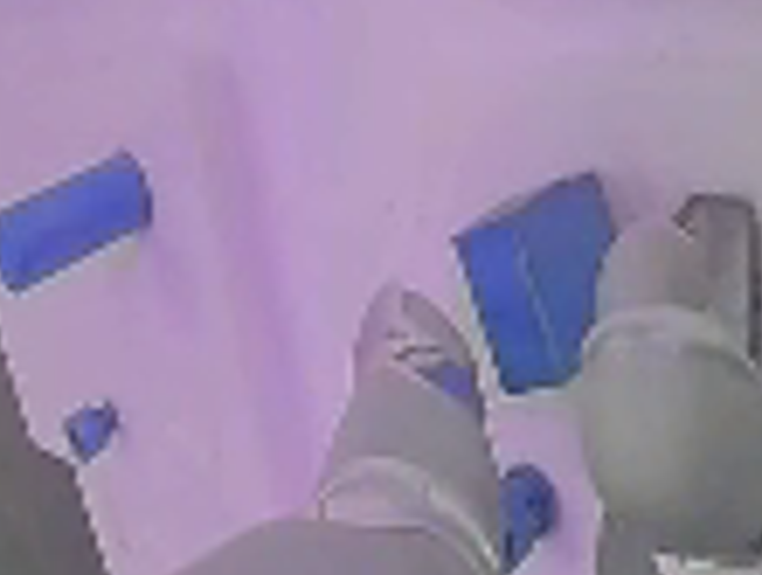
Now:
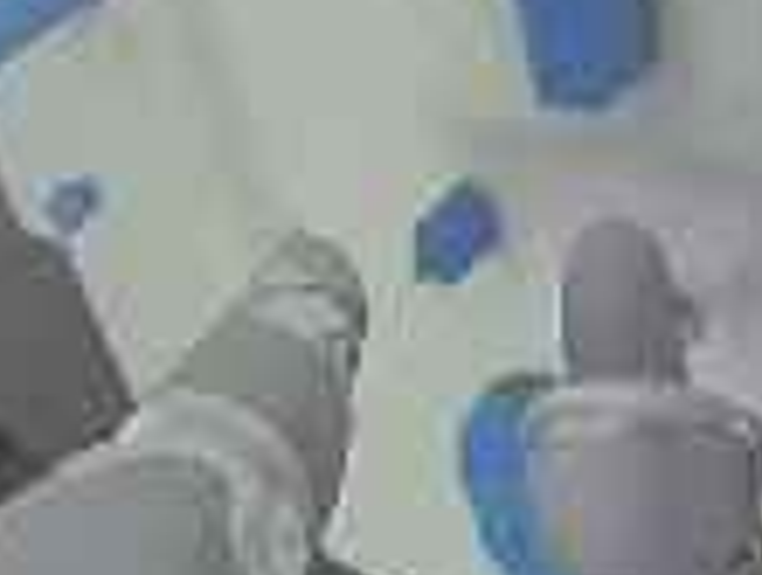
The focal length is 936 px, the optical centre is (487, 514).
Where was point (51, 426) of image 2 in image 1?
out of view
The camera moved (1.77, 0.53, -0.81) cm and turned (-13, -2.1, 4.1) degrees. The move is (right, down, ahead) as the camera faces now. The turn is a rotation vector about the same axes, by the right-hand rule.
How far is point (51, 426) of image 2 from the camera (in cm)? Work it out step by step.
In image 1: out of view, so can't triangulate
Estimated depth ≈ 50.8 cm
